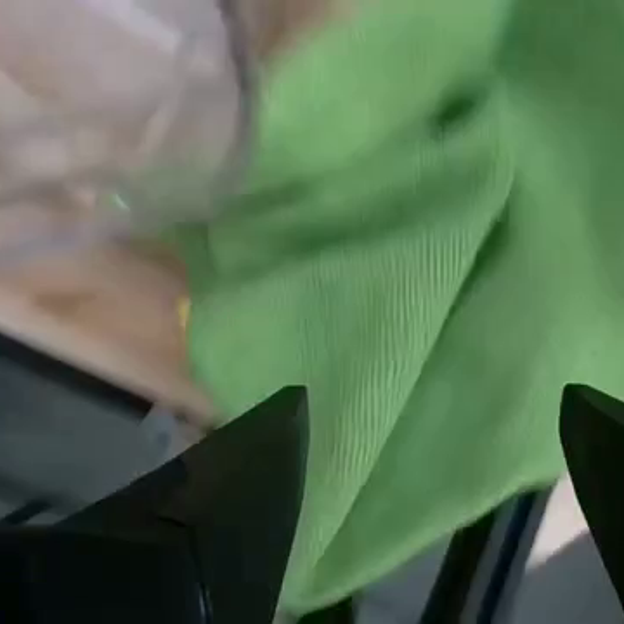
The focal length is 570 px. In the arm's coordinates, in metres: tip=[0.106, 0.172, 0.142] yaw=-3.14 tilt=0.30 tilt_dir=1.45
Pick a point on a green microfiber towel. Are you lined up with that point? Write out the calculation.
Green microfiber towel: at (470, 215)
Where the gripper would land: (432, 157)
Error right in the image: about 0.015 m
Error up in the image: about -0.016 m
Image right, in the arm's axes = (cos(yaw), sin(yaw)) = (cos(-3.14), sin(-3.14)) = (-1.000, -0.002)
Image up, in the arm's axes = (-sin(yaw), cos(yaw)) = (0.002, -1.000)
Move = error right * image right + error up * image up = 0.015 * (-1.000, -0.002) + (-0.016) * (0.002, -1.000) = (-0.015, 0.016) m
New position = tip + move = (0.106, 0.172) + (-0.015, 0.016) = (0.091, 0.188) m
Distance to move = sqrt((-0.015)^2 + 0.016^2) = 0.022 m
Lined up (within 0.02 m)? 0.022 >= 0.02, so no
